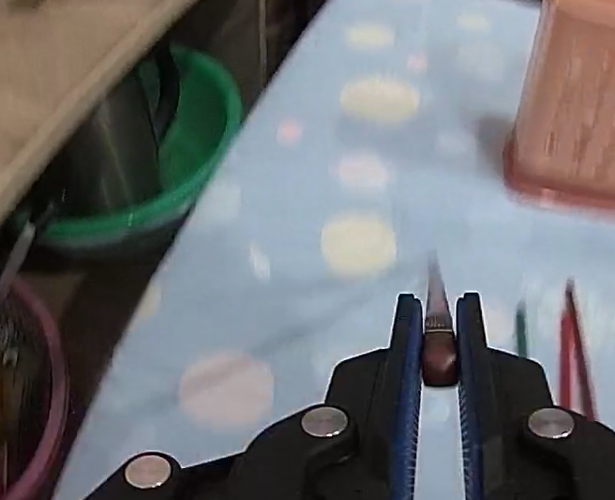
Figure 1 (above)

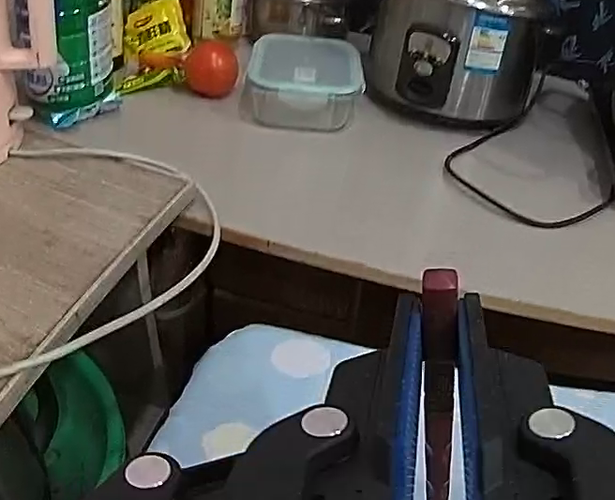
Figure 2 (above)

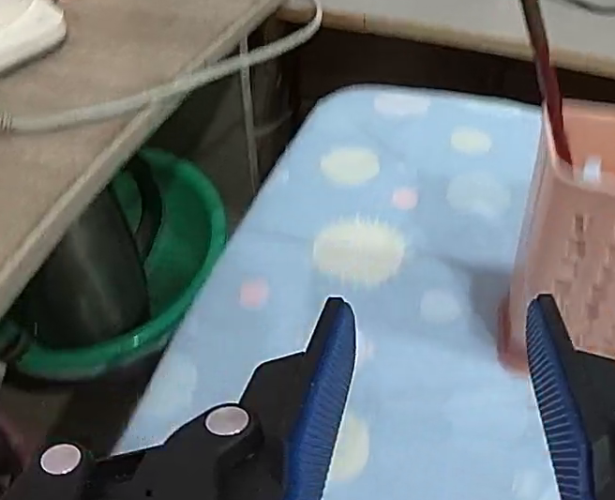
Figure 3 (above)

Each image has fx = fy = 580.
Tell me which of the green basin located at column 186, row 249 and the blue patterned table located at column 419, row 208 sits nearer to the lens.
blue patterned table

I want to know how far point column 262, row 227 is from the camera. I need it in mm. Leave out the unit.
416

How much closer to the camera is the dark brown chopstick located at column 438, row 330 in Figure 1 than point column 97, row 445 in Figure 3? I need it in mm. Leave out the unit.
463

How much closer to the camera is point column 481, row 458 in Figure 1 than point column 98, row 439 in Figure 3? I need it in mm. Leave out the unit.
513

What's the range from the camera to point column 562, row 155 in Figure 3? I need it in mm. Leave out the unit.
260

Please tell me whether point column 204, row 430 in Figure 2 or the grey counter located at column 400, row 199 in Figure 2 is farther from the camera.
grey counter located at column 400, row 199 in Figure 2

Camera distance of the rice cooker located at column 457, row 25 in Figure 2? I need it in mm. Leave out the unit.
653

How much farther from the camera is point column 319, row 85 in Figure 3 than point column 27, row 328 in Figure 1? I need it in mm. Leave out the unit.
229

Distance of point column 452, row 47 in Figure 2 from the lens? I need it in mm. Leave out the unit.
668

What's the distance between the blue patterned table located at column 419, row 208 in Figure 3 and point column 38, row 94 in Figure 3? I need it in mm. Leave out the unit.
318

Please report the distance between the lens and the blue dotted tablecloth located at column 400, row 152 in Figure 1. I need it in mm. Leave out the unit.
393

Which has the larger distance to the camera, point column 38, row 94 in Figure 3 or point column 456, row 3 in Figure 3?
point column 456, row 3 in Figure 3

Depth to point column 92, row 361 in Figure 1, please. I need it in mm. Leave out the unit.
590

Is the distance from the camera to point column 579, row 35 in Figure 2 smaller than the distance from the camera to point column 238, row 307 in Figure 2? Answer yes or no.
No

